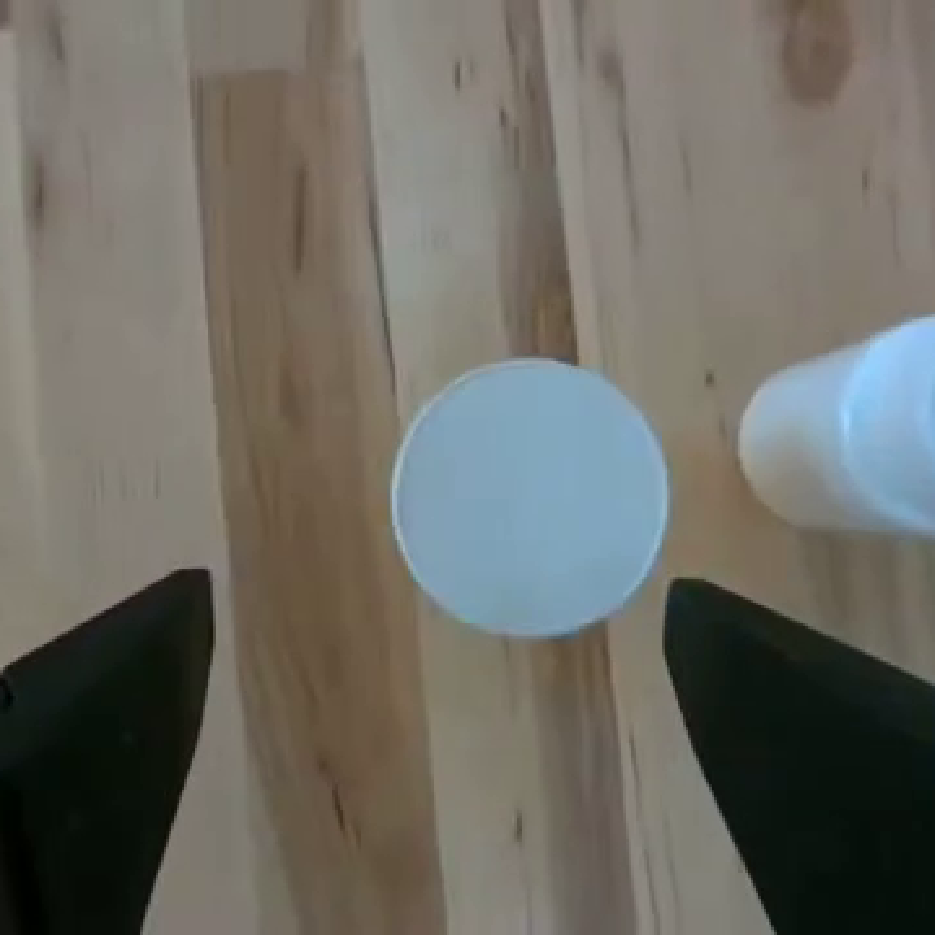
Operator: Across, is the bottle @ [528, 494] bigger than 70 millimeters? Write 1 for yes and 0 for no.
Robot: 0
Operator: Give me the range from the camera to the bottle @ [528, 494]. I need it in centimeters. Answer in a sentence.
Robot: The z-distance from the camera to the bottle @ [528, 494] is 13.4 centimeters.
